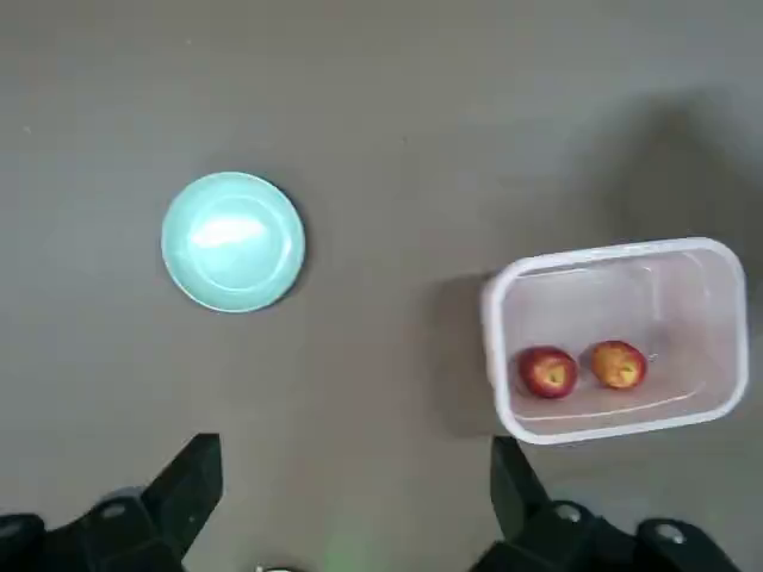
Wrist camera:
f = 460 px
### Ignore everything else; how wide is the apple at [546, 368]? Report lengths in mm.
Approximately 81 mm

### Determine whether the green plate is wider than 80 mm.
Yes

